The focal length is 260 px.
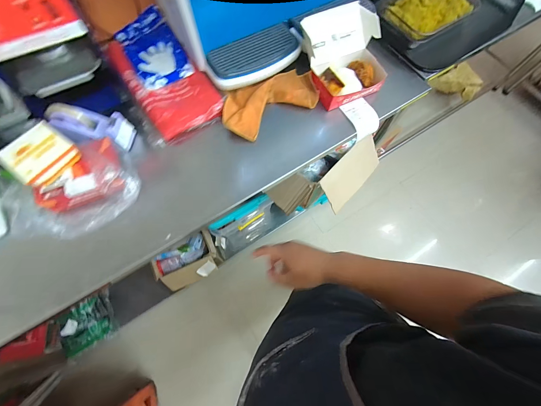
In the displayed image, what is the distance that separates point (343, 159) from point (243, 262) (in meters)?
0.72

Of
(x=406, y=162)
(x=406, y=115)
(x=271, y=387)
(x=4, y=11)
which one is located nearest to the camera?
(x=271, y=387)

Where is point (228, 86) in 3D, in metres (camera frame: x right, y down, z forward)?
(-0.110, -0.308, 0.668)

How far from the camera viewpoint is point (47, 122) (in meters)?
0.58

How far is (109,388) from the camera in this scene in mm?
1101

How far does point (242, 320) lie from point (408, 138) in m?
1.37

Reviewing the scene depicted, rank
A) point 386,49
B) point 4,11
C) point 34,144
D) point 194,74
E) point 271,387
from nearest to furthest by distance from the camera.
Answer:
point 271,387
point 4,11
point 34,144
point 194,74
point 386,49

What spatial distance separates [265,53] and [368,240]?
1.53 meters

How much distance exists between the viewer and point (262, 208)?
1130 millimetres

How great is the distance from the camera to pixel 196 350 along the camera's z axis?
1.27m

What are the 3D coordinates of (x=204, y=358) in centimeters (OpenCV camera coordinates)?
(-32.0, 75.6, 126.5)

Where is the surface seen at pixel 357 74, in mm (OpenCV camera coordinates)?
(248, -365, 720)

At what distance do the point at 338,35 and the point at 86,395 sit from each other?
1.60 meters

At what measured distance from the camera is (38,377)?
3.747 ft

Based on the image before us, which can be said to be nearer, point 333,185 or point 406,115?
point 333,185

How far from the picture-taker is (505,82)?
6.422 feet

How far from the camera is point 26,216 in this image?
0.55 metres

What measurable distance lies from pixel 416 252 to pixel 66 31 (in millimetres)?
2166

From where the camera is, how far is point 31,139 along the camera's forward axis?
1.762ft

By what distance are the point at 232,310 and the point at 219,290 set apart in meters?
0.12

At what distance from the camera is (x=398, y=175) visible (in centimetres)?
162.3

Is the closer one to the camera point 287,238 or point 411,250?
point 287,238

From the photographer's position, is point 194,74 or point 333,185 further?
point 333,185
